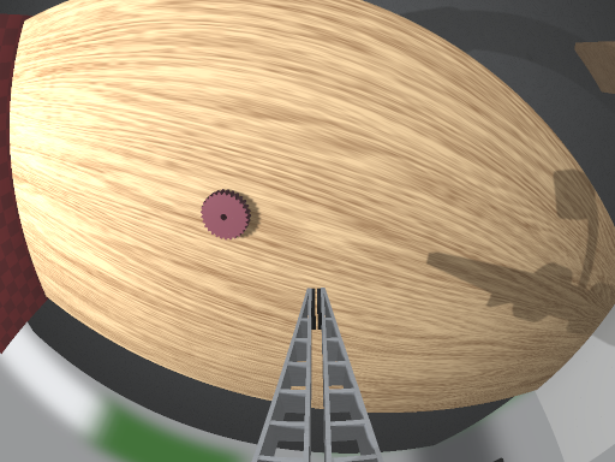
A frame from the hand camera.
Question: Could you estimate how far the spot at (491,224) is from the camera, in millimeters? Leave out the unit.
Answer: 232

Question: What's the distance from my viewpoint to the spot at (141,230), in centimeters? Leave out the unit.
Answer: 25.3

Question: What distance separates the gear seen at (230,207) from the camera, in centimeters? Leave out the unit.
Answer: 22.3

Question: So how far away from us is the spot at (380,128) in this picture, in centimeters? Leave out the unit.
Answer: 19.6

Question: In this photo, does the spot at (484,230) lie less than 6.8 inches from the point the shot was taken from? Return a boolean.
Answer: false

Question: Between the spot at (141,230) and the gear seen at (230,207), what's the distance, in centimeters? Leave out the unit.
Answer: 13.7

